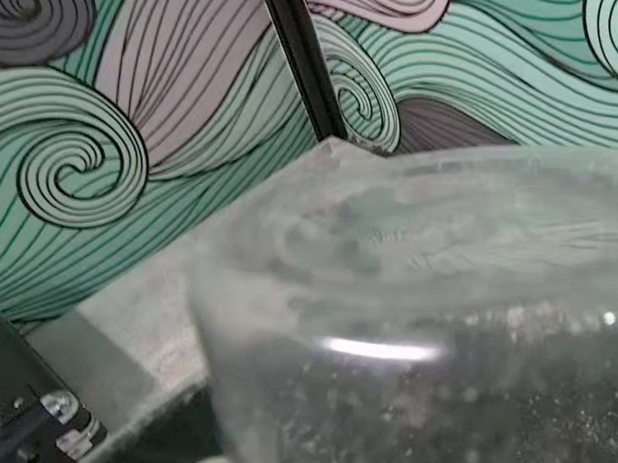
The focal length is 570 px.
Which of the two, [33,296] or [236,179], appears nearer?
[33,296]

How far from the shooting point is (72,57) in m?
0.609

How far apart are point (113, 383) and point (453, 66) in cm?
39.3

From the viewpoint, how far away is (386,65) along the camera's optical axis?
0.633 meters

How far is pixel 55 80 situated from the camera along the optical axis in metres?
0.609

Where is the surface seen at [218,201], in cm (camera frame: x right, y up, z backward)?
(-9.2, 3.2, -72.9)

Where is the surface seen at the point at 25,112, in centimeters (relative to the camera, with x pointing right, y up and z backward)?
(-22.7, 9.4, -60.7)

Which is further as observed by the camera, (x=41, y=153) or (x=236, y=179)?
(x=236, y=179)

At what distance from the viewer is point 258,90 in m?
0.709

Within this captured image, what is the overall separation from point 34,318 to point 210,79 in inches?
10.99

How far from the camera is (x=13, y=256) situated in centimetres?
64.3

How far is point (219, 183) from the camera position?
72.4 centimetres

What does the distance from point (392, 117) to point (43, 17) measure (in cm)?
32.1

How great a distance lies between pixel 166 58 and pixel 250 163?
13.8 centimetres

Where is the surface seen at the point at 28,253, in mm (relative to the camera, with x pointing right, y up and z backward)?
(-243, -21, -649)

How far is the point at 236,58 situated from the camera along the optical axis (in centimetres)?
68.4

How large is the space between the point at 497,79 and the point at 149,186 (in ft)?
1.240

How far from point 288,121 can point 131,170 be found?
0.178m

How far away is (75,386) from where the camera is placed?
0.553 metres

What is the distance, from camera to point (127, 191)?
0.674m
